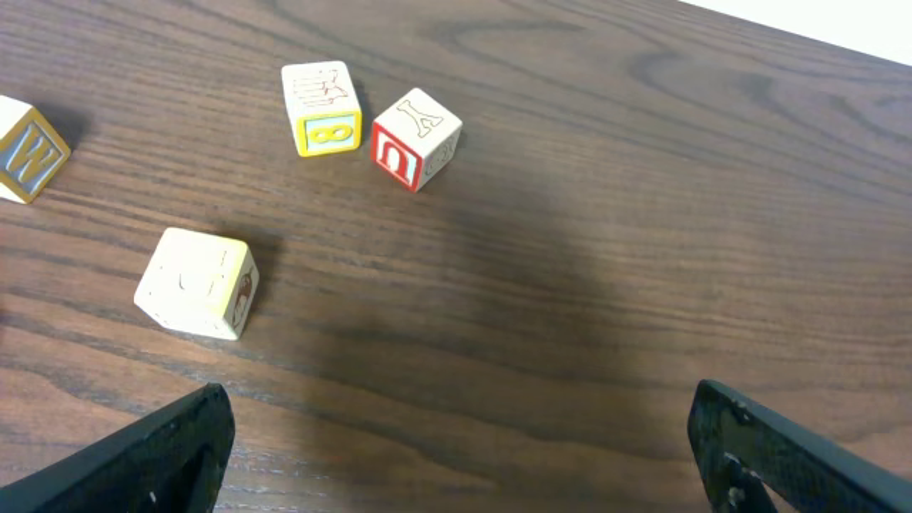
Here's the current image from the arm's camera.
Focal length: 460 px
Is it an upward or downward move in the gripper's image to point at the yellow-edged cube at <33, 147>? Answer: up
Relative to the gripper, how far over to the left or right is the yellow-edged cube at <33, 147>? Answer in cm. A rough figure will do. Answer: left by 16
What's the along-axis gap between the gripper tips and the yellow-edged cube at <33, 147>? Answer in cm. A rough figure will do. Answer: 11
